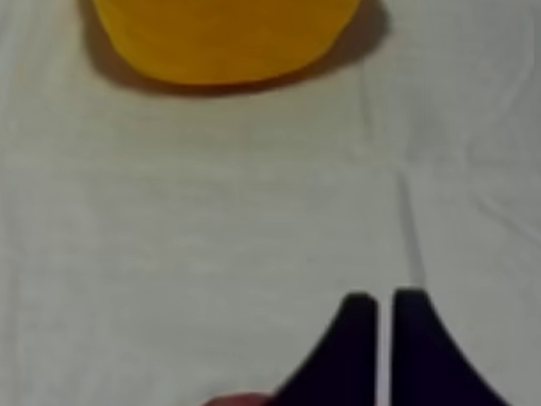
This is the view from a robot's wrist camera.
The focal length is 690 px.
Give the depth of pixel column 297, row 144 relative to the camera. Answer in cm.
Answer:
34.6 centimetres.
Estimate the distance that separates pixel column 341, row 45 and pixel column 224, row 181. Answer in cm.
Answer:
12.4 centimetres.
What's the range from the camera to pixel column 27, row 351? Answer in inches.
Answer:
10.5 inches.
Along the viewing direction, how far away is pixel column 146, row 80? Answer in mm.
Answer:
364 millimetres.
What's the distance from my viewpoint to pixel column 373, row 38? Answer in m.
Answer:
0.404 metres.
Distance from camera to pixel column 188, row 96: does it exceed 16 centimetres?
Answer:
Yep.
